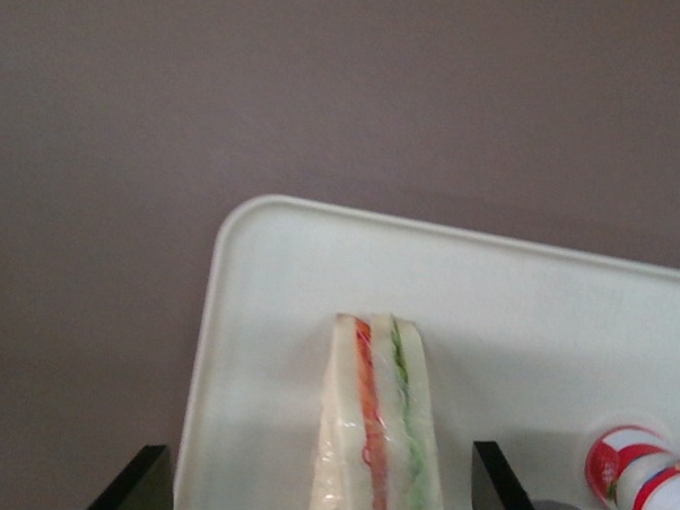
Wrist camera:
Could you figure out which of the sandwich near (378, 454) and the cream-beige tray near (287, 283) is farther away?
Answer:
cream-beige tray
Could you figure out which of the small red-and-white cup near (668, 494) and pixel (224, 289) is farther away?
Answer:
pixel (224, 289)
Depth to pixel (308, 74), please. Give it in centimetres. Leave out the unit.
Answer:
29.5
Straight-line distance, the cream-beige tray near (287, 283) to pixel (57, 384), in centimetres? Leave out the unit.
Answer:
15.0
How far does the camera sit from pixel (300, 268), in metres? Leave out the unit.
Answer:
0.293
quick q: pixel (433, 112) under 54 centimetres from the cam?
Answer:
Yes.
